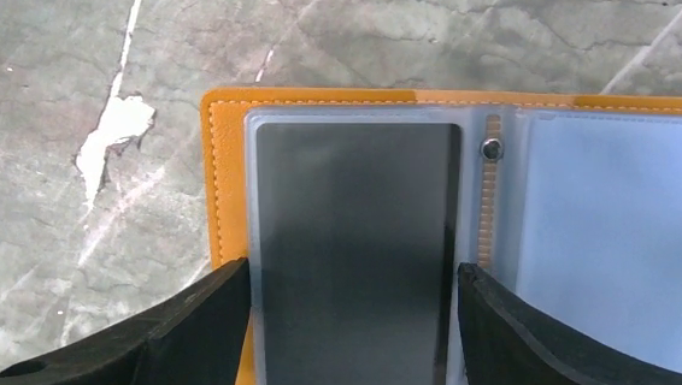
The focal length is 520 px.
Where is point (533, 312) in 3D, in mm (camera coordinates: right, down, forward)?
(38, 24, 100)

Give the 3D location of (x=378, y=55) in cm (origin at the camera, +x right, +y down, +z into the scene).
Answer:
(1.1, -3.8, 14.5)

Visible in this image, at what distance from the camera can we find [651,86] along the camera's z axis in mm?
146

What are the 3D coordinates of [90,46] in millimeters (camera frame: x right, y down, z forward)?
(-67, -39, 145)

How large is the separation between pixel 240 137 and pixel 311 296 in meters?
0.048

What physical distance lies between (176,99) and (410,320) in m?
0.091

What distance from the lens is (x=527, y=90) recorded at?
0.146 meters

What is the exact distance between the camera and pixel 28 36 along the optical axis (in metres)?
0.145

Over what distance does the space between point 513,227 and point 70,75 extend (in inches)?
5.08

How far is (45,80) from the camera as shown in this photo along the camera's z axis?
0.147 metres

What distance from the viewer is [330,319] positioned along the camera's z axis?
0.492 feet

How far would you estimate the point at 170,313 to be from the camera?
0.103 meters

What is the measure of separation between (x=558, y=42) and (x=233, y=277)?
10.9cm

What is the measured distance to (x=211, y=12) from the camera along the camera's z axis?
14.3cm

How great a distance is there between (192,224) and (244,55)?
0.167 ft

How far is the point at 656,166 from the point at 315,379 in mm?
115

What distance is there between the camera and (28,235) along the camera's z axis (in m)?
0.157

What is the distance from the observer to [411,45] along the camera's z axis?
144 millimetres
